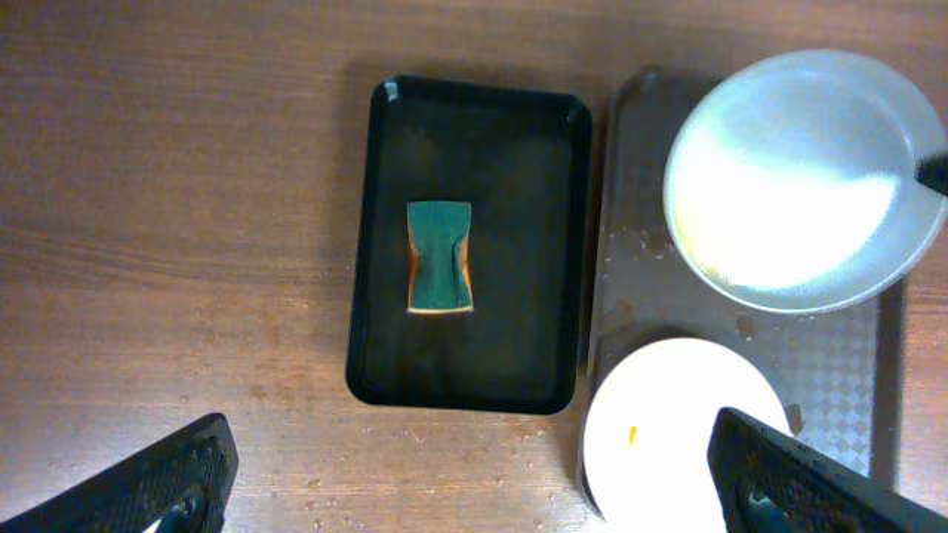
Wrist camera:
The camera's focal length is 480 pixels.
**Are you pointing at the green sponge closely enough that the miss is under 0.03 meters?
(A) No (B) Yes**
A

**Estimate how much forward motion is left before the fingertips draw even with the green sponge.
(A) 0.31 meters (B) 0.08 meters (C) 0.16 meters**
A

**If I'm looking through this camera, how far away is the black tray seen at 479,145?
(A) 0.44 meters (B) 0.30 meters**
A

